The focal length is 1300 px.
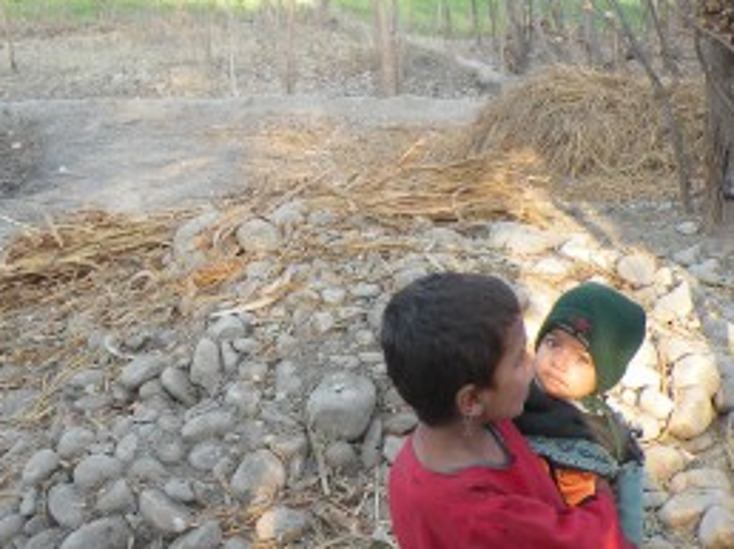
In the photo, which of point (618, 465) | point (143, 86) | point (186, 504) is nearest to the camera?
point (618, 465)

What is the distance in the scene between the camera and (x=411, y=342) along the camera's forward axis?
204 cm

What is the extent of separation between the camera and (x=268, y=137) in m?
10.4

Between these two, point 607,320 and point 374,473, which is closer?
point 607,320

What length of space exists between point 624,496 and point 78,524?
83.4 inches

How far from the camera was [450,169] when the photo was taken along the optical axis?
5987 millimetres

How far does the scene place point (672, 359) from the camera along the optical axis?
4.41m

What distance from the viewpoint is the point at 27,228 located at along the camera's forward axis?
6056 millimetres

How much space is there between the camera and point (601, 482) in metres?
2.30

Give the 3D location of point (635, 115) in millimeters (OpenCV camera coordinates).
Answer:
(1669, -984, 8180)

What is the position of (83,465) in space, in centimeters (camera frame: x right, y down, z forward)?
(-91, 61, 416)

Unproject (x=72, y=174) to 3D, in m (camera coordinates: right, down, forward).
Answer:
(-2.20, -0.74, 9.78)

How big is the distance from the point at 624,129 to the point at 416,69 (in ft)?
30.0

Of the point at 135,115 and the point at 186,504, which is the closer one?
the point at 186,504

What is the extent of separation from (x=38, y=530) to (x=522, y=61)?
1129 cm

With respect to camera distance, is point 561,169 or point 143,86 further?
point 143,86

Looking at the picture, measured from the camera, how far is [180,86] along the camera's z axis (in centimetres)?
1612

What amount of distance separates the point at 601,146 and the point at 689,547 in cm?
457

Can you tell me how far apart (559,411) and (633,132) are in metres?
6.05

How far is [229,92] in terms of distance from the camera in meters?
15.6

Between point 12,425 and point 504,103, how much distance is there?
5.09 m

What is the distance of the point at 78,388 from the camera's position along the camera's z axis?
4667 mm

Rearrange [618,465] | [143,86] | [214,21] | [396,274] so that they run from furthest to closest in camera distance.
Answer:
[214,21], [143,86], [396,274], [618,465]
